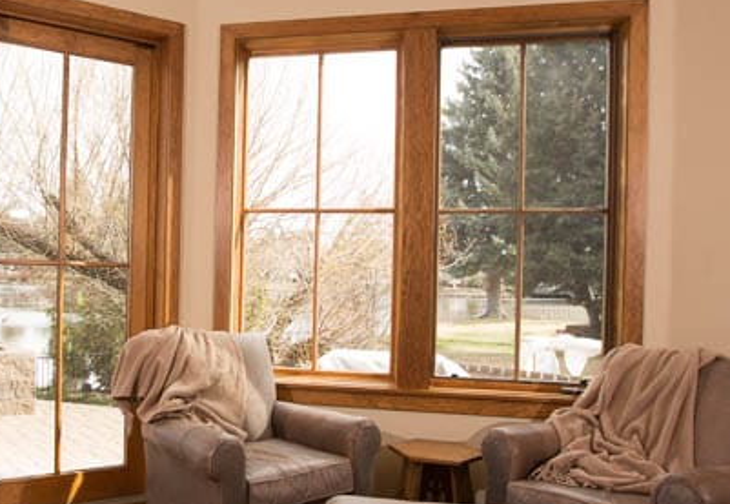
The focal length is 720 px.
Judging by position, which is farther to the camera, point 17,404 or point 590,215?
point 590,215

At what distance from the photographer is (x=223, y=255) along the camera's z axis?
3.73m

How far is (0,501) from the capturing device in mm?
3113

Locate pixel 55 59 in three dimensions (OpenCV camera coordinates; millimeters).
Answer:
(-1533, -958, 3377)

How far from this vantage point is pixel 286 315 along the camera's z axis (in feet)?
12.5

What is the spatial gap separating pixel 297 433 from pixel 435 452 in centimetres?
61

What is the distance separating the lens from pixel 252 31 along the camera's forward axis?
3.78 meters

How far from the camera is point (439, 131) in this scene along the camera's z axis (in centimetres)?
379

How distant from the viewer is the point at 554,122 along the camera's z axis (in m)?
3.80

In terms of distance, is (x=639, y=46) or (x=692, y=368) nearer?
(x=692, y=368)

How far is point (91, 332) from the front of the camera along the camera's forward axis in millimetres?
3476

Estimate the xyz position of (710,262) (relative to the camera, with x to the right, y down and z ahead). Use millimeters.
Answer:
(1481, 56, 3502)

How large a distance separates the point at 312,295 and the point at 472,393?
0.94 meters

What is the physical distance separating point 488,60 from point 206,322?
1.96 m

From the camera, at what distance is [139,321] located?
11.9ft

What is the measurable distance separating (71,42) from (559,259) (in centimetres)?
265

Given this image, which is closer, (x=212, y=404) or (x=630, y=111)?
(x=212, y=404)

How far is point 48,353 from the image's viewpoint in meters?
3.31

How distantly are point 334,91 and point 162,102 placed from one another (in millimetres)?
907

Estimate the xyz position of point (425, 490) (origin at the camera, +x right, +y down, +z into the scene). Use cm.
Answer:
(25, 109, 335)

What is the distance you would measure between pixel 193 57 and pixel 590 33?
198 cm
